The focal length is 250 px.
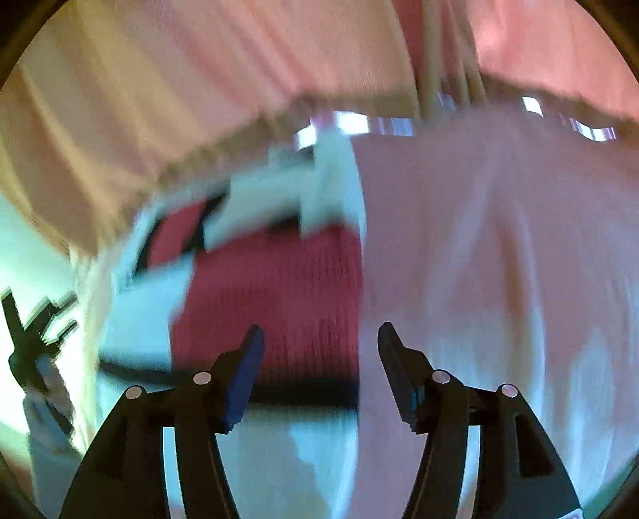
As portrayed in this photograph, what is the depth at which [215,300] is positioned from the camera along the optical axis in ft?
0.793

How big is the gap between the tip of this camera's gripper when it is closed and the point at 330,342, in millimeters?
64

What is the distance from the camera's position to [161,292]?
0.282 metres

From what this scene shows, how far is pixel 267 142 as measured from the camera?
404 mm

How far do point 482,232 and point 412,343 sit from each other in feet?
0.391

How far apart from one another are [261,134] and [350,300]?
37.8 cm

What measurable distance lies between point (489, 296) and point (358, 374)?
124mm

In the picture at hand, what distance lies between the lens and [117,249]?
0.428m

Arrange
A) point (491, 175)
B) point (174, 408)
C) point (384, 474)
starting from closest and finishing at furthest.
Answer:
point (174, 408)
point (384, 474)
point (491, 175)

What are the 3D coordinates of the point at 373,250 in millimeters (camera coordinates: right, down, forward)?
(49, -16, 220)

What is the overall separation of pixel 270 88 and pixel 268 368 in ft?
1.360

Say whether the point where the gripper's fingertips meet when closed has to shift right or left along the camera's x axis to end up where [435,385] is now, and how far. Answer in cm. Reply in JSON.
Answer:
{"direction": "right", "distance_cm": 3.8}

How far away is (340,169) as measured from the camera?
0.881ft

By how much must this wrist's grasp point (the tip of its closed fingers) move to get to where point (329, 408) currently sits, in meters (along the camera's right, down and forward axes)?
(0.006, 0.070, 0.035)

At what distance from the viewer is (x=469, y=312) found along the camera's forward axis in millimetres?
167

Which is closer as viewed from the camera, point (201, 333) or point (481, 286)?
point (481, 286)

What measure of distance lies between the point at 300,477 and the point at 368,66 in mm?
502

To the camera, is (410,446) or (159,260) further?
(159,260)

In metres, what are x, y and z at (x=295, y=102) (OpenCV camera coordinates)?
(-0.044, -0.293, 0.364)

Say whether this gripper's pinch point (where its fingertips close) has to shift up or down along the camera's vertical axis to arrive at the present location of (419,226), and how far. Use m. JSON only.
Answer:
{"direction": "up", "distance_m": 0.075}

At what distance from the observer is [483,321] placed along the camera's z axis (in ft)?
0.523

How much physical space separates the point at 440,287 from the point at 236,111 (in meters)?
0.440

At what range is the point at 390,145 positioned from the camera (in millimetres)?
292

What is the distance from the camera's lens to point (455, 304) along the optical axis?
174mm

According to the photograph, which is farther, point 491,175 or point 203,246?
point 203,246

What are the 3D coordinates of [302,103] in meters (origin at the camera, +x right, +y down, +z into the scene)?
(-0.031, -0.294, 0.370)

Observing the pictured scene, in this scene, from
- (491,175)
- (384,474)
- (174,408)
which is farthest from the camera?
(491,175)
